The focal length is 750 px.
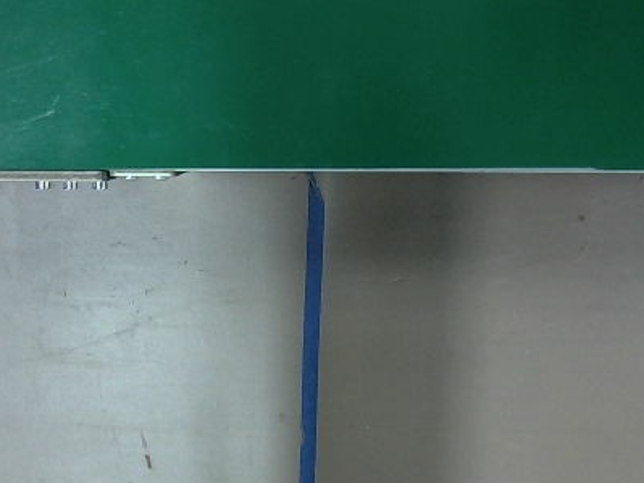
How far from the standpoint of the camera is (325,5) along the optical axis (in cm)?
37.0

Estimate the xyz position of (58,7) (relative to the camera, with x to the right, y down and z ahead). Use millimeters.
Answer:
(-125, -111, 360)

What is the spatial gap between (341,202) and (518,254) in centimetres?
11.3

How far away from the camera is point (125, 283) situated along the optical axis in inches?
17.63

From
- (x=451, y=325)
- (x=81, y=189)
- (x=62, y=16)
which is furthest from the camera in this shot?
(x=451, y=325)

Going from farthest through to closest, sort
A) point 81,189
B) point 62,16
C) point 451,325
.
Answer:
point 451,325 → point 81,189 → point 62,16

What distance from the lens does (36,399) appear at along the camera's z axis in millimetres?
454

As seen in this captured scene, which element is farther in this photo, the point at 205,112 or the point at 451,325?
the point at 451,325

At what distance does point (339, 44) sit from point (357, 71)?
0.016 meters

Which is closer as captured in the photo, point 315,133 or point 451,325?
point 315,133

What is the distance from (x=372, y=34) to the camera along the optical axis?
373 millimetres

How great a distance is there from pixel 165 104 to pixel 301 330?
16.5 cm

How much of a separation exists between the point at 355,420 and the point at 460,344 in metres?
0.081

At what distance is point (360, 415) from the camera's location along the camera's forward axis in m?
0.470

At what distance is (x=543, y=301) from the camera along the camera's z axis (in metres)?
0.469

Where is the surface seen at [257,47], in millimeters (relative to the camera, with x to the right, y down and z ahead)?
(-31, -93, 369)

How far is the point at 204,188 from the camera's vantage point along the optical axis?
0.443m

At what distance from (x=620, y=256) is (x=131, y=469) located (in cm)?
33.3

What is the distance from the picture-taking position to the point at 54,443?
0.458 meters

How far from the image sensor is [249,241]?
45.0 cm

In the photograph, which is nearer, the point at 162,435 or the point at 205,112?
the point at 205,112

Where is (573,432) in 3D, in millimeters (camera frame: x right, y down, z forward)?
(162, 123, 482)

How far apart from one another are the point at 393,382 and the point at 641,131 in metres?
0.200
